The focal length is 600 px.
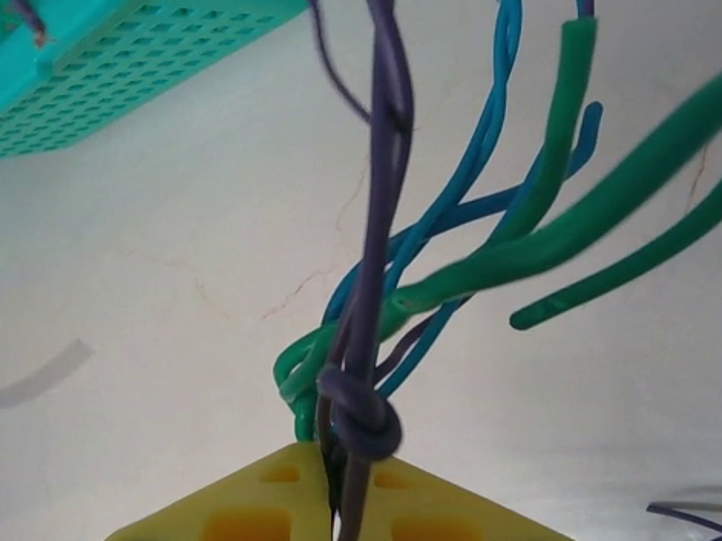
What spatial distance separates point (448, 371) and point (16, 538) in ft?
1.154

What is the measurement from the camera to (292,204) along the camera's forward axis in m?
0.239

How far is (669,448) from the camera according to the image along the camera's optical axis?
16.8cm

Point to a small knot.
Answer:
(359, 429)

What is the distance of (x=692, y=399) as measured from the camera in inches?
6.47

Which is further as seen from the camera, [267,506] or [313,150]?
[313,150]

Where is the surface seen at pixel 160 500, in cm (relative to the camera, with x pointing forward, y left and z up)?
(29.9, 10.1, -11.6)

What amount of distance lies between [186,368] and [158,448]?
0.049m

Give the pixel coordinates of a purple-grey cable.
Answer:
(377,203)

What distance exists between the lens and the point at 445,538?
0.072 meters

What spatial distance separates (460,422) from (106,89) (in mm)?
187

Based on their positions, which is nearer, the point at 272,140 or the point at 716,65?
the point at 716,65

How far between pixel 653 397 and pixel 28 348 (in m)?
0.352

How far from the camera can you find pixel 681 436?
16.6 centimetres

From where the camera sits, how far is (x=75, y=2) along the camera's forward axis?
0.458 feet

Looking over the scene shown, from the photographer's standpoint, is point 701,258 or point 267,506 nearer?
point 267,506

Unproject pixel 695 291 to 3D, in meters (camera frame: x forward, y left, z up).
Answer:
(0.162, -0.088, -0.006)

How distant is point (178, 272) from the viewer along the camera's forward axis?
11.08 inches

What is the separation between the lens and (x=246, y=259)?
25.6 centimetres
